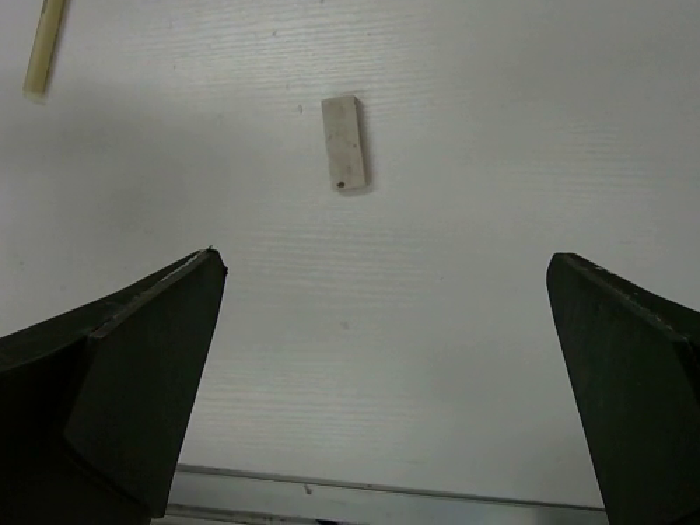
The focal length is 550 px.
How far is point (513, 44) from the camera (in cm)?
31.2
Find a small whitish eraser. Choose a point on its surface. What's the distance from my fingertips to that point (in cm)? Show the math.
Where the fingertips would meet: pixel (381, 264), depth ≈ 14.9 cm
Small whitish eraser: pixel (340, 111), depth ≈ 32.0 cm
Ahead = object depth - fingertip depth = 32.0 - 14.9 = 17.1 cm
Right of the fingertips ≈ -2.3 cm
Down from the fingertips ≈ -6.4 cm
Straight-line distance = √(ahead² + right² + down²) = √(17.1² + (-2.3)² + (-6.4)²) = 18.4 cm
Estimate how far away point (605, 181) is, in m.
0.299
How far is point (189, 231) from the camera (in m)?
0.344
